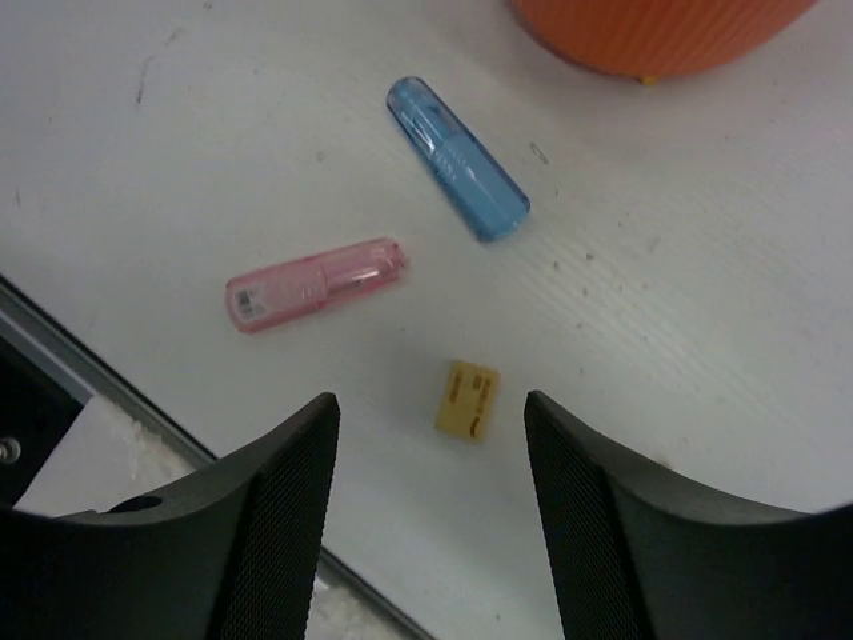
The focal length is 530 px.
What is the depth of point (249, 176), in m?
0.251
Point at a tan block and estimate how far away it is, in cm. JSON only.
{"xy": [467, 400], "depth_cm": 23.5}
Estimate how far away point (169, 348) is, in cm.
25.7
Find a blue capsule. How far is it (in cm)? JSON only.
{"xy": [456, 158], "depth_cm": 22.9}
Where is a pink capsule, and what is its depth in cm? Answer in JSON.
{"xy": [317, 286], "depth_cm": 23.8}
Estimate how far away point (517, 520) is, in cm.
24.5
